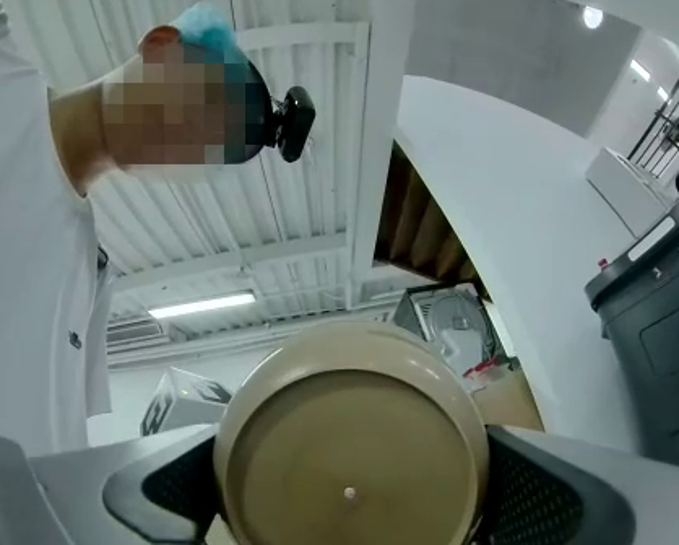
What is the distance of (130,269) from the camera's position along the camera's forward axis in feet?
7.481

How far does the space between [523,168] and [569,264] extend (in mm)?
717

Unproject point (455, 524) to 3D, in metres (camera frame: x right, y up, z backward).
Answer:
(0.036, -0.078, -0.048)

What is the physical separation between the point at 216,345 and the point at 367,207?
2673 mm

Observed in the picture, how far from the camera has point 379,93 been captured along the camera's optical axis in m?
1.229

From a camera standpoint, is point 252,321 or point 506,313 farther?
point 252,321

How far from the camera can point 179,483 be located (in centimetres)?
4.9

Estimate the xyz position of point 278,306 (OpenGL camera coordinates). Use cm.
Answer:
(-83.9, -45.6, -330.8)

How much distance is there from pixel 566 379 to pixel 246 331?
345.9cm

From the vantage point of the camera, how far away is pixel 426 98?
1.745 meters

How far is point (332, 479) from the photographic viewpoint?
0.059 metres

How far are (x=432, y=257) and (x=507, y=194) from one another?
1461 millimetres

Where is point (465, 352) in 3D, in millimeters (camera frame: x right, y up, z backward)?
(814, -499, -1407)

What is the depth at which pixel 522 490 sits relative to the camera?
0.044 m

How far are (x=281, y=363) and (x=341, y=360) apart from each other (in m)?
0.019

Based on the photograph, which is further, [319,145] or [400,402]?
[319,145]

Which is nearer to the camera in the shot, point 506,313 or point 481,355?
point 506,313

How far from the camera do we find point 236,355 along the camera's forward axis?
10.555 ft

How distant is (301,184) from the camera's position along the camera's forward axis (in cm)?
196.2

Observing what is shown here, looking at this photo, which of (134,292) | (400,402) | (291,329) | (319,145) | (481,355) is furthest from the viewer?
(291,329)

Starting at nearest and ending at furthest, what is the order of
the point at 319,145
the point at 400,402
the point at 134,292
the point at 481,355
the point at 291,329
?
the point at 400,402
the point at 481,355
the point at 319,145
the point at 134,292
the point at 291,329

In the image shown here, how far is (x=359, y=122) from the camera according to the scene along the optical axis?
1383 mm

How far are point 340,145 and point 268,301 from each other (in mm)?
2132
